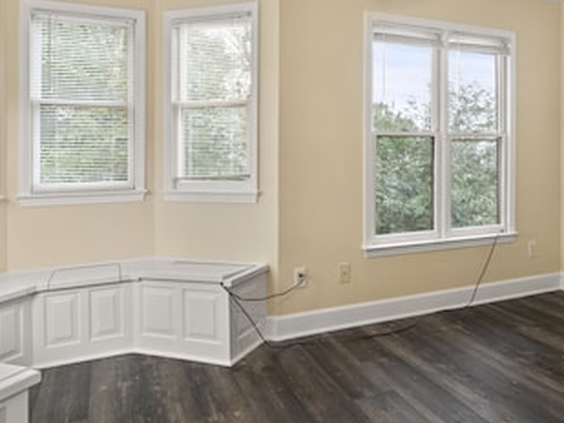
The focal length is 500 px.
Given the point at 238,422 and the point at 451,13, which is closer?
the point at 238,422

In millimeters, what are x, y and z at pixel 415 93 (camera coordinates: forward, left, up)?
(3686, -1053, 924)

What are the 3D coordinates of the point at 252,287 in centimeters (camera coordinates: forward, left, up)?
(335, 16, -47)

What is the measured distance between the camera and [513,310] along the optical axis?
379cm

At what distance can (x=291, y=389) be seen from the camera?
2.82 m

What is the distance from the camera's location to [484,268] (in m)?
3.98

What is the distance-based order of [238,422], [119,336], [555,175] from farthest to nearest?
[555,175] → [119,336] → [238,422]

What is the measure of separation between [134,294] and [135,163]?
92cm

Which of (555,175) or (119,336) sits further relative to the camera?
(555,175)

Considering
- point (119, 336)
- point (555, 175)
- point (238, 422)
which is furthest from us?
point (555, 175)

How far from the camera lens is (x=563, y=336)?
3.25 meters

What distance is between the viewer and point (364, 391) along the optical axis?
8.98 feet

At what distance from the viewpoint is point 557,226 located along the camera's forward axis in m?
4.17

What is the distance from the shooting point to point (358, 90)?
3.47 meters

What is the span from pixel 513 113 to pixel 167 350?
10.5 feet

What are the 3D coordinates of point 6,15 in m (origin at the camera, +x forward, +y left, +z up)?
(3.36, 1.73, 1.28)

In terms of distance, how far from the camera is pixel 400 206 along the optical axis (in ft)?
12.3

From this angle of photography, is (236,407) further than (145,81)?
No

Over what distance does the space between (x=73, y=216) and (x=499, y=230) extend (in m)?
3.24

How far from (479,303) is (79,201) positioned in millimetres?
3103

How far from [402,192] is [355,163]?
19.6 inches

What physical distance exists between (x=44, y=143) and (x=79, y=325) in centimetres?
122

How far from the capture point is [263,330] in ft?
11.4
